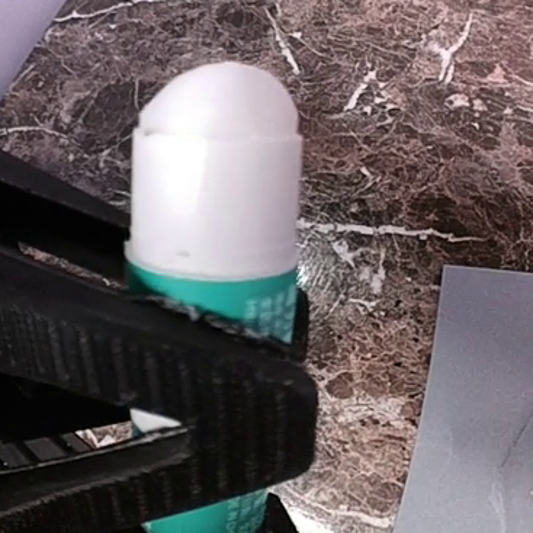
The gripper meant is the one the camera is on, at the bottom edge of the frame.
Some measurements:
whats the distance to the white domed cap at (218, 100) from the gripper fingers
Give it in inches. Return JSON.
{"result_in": 3.2}
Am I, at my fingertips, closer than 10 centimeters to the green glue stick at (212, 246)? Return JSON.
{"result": true}
